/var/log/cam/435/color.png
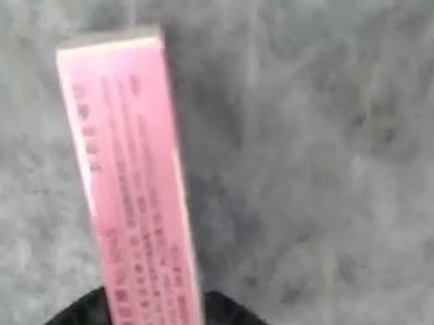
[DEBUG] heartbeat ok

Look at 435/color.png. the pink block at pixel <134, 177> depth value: 99 millimeters
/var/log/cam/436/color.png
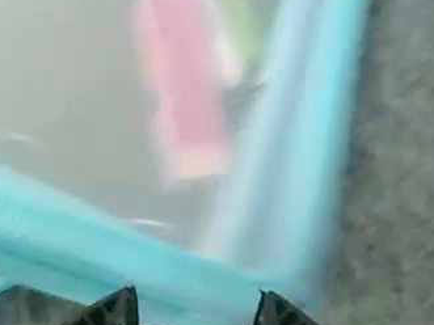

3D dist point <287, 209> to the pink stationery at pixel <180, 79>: 65 millimeters
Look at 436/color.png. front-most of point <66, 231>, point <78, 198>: Point <66, 231>
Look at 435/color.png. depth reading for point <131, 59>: 92 millimeters
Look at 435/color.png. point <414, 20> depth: 106 millimeters
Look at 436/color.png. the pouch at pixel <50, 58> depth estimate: 226 millimeters
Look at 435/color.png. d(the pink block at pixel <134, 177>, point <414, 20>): 55 millimeters
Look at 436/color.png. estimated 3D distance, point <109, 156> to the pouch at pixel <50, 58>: 43 millimeters
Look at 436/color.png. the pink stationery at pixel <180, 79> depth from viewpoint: 232 millimeters
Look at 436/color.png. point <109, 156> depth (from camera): 225 millimeters
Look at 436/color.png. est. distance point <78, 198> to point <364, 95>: 119 millimeters
